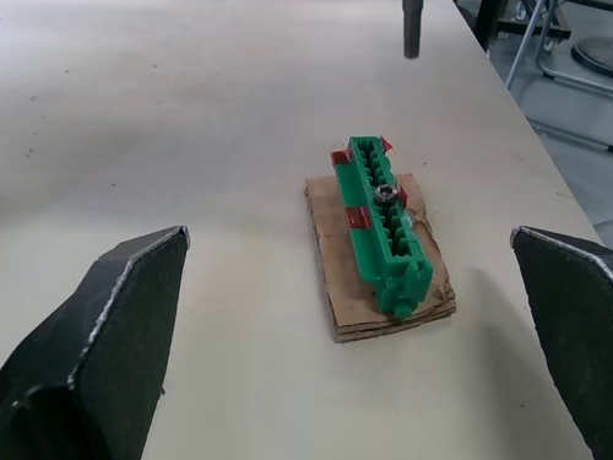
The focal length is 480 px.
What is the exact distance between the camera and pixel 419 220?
4.76 inches

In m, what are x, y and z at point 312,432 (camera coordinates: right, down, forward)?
(0.001, 0.036, 0.087)

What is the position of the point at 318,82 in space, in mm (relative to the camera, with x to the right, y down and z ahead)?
(4, -55, 178)

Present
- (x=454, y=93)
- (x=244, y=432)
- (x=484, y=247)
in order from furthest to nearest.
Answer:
(x=454, y=93) → (x=484, y=247) → (x=244, y=432)

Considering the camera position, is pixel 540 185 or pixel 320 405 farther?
pixel 540 185

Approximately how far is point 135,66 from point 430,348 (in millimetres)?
149

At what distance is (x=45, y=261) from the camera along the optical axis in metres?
0.112

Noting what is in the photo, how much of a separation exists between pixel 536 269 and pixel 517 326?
0.019m

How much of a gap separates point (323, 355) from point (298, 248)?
29 millimetres

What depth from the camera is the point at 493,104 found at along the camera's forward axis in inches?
6.72

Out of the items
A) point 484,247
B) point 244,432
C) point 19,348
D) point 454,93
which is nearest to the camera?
point 19,348

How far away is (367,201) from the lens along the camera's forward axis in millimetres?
111

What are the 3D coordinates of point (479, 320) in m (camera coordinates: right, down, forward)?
(0.037, 0.020, 0.104)

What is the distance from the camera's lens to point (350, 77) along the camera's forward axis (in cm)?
18.1

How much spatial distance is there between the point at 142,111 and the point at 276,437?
0.380ft

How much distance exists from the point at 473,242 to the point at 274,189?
0.054 meters

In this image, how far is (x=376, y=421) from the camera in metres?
0.089

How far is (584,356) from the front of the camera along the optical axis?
0.075 meters

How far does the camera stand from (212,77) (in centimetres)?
17.7

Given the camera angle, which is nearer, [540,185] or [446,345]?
[446,345]

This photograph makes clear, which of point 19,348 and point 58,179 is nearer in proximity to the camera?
point 19,348

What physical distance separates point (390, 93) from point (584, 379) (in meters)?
0.124

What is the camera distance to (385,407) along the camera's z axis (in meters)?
0.090
